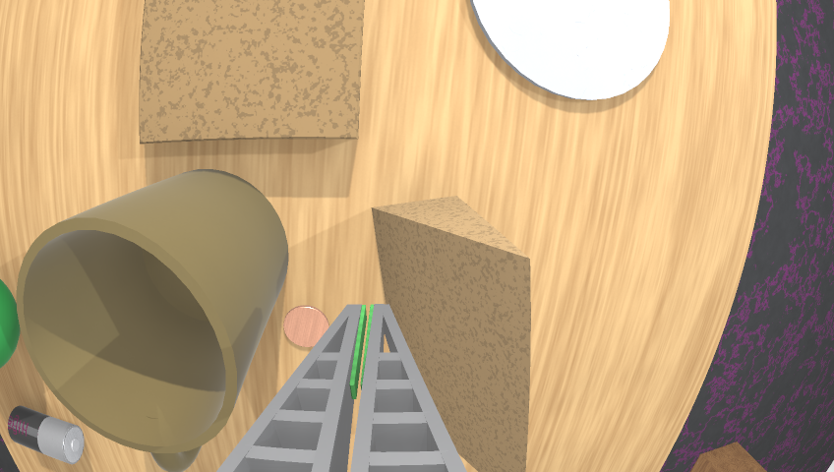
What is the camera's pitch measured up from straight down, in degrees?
18
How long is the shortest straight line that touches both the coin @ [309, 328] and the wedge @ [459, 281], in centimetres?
3
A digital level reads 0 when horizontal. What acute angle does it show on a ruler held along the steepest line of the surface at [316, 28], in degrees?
0
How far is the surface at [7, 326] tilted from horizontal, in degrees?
86
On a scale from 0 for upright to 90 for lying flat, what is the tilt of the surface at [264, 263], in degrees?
0
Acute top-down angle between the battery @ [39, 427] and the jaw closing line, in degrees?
9
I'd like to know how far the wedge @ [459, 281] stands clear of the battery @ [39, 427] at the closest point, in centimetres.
20
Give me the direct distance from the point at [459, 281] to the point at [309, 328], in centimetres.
9
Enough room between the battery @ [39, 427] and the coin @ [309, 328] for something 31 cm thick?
nope
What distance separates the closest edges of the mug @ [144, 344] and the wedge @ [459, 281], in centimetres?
4
